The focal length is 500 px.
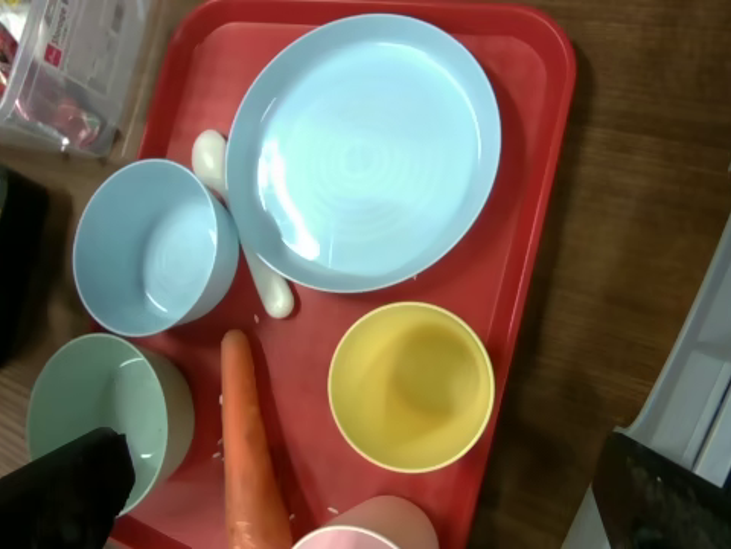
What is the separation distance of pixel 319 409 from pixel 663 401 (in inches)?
7.61

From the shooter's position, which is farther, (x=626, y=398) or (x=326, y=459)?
(x=326, y=459)

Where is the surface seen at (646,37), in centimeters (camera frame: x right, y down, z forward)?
(16.8, -14.2, 29.5)

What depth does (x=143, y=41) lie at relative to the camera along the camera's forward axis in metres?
0.407

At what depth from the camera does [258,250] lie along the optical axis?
0.330 m

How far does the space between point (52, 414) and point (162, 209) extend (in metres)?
0.163

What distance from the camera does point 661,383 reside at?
23.7 centimetres

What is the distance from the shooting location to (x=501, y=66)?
1.028ft

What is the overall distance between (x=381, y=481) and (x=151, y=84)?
0.352 meters

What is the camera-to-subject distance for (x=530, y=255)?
28.0 centimetres

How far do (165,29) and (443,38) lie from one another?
0.243 m

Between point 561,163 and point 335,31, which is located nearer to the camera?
point 561,163

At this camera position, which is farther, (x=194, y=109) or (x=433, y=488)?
(x=194, y=109)

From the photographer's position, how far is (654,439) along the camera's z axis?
0.221 meters

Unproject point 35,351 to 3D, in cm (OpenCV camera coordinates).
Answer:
(-27.3, 6.4, 40.2)

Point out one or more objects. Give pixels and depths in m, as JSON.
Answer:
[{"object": "plate", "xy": [363, 145], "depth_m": 0.332}, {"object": "yellow cup", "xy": [411, 386], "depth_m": 0.288}]

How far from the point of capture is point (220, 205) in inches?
12.83

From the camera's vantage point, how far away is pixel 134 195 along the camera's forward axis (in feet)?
1.148
